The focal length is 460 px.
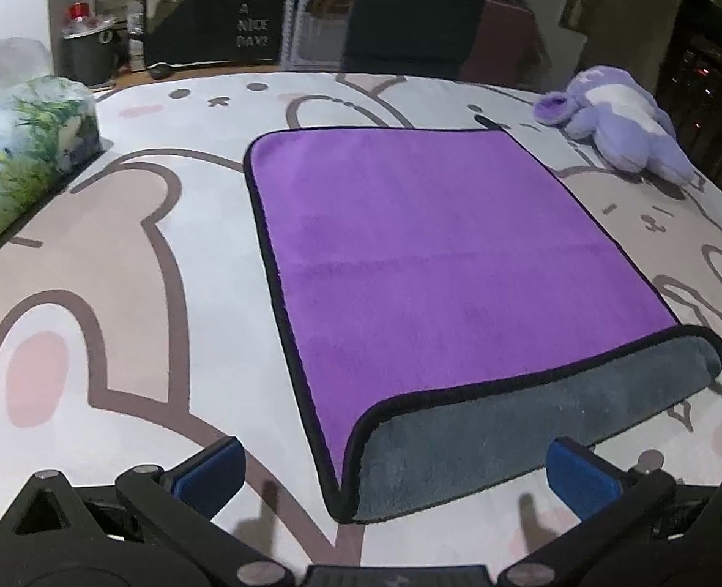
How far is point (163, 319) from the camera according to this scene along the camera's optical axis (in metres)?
0.24

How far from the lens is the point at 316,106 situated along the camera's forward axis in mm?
454

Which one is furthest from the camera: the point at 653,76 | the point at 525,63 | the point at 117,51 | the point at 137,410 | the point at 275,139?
the point at 653,76

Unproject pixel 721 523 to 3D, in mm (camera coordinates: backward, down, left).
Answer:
(-56, 41, -65)

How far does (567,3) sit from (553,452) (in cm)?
254.2

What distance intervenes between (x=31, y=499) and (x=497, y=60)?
2.17 metres

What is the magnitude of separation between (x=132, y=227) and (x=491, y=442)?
0.27 metres

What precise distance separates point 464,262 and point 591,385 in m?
0.12

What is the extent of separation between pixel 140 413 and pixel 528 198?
34.2cm

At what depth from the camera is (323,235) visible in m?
0.30

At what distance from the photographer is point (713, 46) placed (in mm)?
1874

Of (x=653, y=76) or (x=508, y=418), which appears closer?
(x=508, y=418)

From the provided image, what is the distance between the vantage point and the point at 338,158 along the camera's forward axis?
37.2 cm

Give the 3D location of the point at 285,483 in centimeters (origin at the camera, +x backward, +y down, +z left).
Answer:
(-18.7, 8.3, 3.4)

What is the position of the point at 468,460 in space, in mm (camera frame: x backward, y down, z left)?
(-189, 74, -47)

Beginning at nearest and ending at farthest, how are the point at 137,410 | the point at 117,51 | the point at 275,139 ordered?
the point at 137,410, the point at 275,139, the point at 117,51

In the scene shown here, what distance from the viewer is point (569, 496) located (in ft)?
0.38

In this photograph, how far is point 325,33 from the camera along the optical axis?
69.94 inches

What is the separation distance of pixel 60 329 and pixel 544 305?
0.30 metres

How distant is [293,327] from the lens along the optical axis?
241 millimetres

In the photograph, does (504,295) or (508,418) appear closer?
(508,418)

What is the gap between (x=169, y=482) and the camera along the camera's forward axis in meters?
0.10

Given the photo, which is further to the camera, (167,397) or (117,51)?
(117,51)
